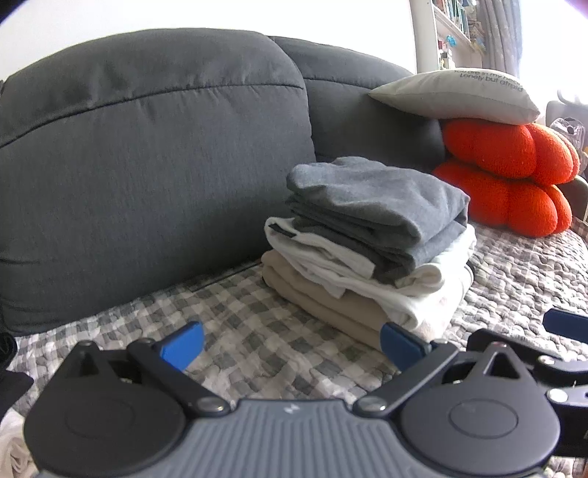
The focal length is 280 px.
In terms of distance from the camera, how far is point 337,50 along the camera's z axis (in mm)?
524

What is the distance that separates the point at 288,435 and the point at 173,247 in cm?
28.9

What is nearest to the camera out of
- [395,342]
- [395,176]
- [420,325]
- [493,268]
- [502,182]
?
[395,342]

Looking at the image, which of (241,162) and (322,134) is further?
(322,134)

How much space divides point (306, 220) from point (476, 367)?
202mm

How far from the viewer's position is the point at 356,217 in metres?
0.211

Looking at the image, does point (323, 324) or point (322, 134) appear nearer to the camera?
point (323, 324)

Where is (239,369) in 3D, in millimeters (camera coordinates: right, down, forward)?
(-42, 89, 209)

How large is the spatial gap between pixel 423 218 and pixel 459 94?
1.360ft

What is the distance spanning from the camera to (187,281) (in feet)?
1.086

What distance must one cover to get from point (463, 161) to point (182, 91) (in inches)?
21.80

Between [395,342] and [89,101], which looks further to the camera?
[89,101]

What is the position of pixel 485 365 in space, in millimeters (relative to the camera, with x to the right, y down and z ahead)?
(62, 34, 67)

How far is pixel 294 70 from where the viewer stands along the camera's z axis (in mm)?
433

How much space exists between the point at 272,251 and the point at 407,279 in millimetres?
143

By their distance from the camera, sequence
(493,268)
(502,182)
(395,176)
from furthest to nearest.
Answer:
(502,182), (493,268), (395,176)

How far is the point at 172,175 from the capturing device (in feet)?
0.959

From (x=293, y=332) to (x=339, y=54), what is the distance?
0.621 m

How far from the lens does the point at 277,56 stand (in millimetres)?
408

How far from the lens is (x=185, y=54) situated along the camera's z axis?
0.315 m

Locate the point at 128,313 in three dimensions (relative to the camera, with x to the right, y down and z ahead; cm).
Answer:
(-18.9, 6.2, 27.6)

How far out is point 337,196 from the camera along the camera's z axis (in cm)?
21.9

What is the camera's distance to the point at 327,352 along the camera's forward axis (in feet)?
0.725
